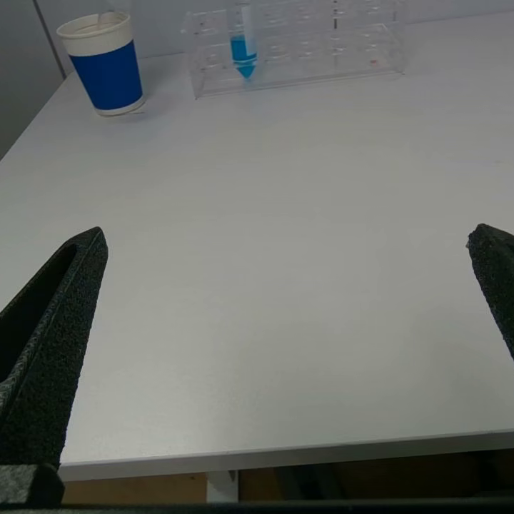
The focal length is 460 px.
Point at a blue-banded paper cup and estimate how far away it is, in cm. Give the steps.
Pixel: (98, 45)
Edges: (76, 69), (136, 59)
Size in pixels = sqrt((136 - 76)^2 + (69 - 59)^2) = 61 px
Actual size: about 6.3 cm
Distance = focal length * actual size / size in pixels = 460 * 6.3 / 61 = 47.5 cm
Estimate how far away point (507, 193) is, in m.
0.33
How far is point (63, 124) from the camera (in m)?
0.52
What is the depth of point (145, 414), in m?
0.24
